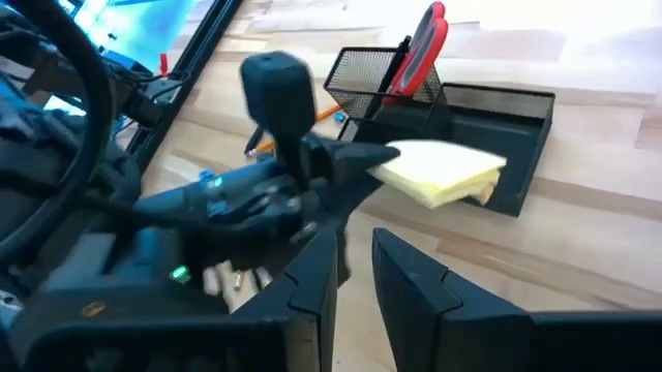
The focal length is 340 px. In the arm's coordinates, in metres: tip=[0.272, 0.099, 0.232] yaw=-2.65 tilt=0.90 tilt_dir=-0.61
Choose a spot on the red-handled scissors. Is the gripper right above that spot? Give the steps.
Red-handled scissors: pixel (430, 34)
Where the gripper would land: (476, 301)
Gap right in the image ≈ 0.015 m (measured in the arm's xy plane; from this camera angle, the point appears left of the landing spot)
Gap up in the image ≈ 0.200 m
Image right, in the arm's axes = (cos(yaw), sin(yaw)) = (cos(-2.65), sin(-2.65)) = (-0.882, -0.472)
Image up, in the arm's axes = (-sin(yaw), cos(yaw)) = (0.472, -0.882)
Move = gap right × image right + gap up × image up = 0.015 × (-0.882, -0.472) + 0.200 × (0.472, -0.882) = (0.081, -0.183) m
New position = tip + move = (0.272, 0.099) + (0.081, -0.183) = (0.353, -0.084) m
Distance to move = √(0.081² + (-0.183)²) = 0.200 m
Lined up (within 0.02 m)? 0.200 ≥ 0.02, so no
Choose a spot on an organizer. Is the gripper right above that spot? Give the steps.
Organizer: pixel (490, 119)
Where the gripper would land: (476, 301)
Gap right in the image ≈ 0.045 m
Gap up in the image ≈ 0.186 m
Image right, in the arm's axes = (cos(yaw), sin(yaw)) = (cos(-2.65), sin(-2.65)) = (-0.882, -0.472)
Image up, in the arm's axes = (-sin(yaw), cos(yaw)) = (0.472, -0.882)
Move = gap right × image right + gap up × image up = 0.045 × (-0.882, -0.472) + 0.186 × (0.472, -0.882) = (0.048, -0.185) m
New position = tip + move = (0.272, 0.099) + (0.048, -0.185) = (0.320, -0.086) m
Distance to move = √(0.048² + (-0.185)²) = 0.191 m
Lined up (within 0.02 m)? 0.191 ≥ 0.02, so no
